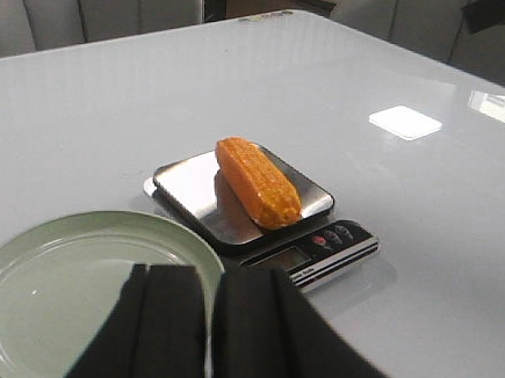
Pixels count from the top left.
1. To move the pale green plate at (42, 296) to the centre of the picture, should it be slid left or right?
Right.
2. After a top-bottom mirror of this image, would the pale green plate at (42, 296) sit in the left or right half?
Left.
